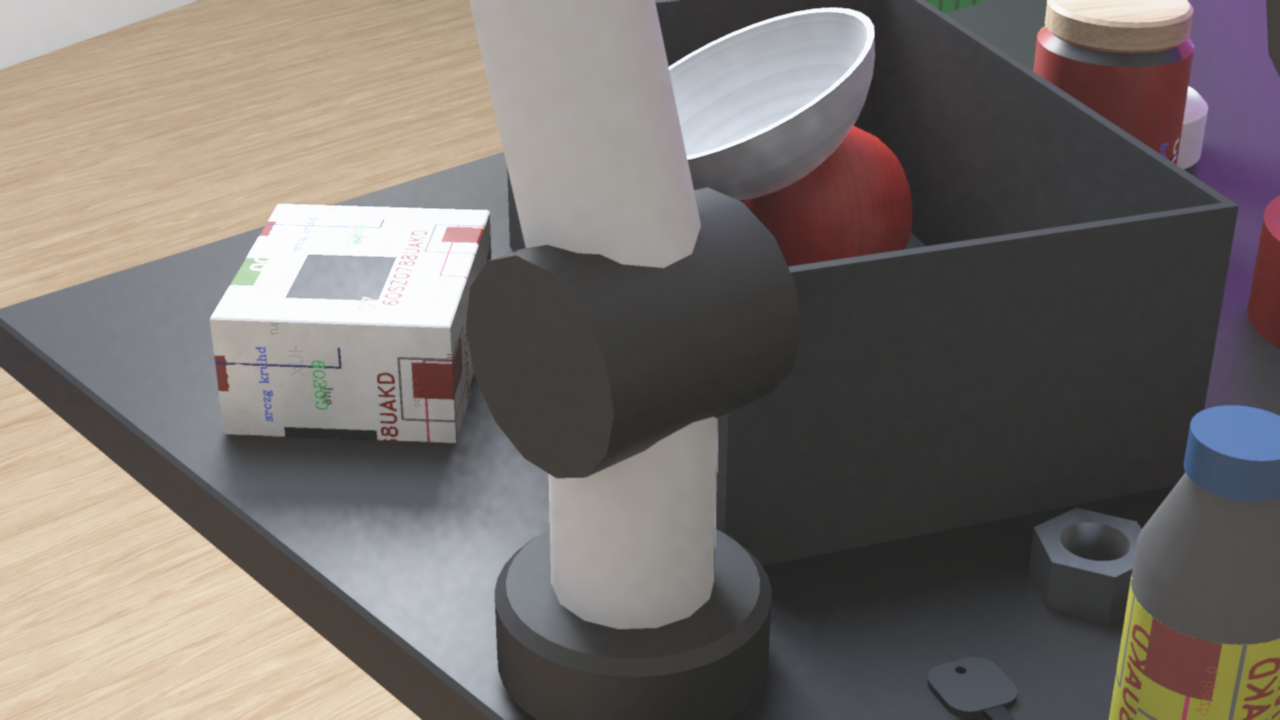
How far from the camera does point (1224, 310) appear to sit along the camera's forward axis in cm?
87.8

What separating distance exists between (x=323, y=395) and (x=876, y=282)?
243 mm

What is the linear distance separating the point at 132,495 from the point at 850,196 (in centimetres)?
165.3

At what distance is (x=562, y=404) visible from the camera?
0.552m

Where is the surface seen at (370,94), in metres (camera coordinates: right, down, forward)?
(-0.510, -0.502, 3.532)

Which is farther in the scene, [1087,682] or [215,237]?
[215,237]

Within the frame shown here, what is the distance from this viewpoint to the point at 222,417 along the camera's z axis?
2.528ft

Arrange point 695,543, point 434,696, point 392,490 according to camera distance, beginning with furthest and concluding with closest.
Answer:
point 392,490, point 434,696, point 695,543

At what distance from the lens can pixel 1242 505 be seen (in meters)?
0.512

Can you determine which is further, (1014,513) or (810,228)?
(810,228)

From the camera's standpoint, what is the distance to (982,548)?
70.3 centimetres

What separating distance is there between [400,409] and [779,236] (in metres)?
0.195

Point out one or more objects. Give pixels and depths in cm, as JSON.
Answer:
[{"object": "key", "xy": [973, 689], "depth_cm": 62.4}, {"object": "box", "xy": [351, 324], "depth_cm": 74.5}]

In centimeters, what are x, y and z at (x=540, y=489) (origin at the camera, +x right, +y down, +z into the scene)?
(-3.9, 5.1, 73.9)

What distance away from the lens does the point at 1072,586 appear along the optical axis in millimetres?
661

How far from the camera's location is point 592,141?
0.537 metres

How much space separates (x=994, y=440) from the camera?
701 mm

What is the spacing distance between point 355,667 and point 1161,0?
1.336 meters
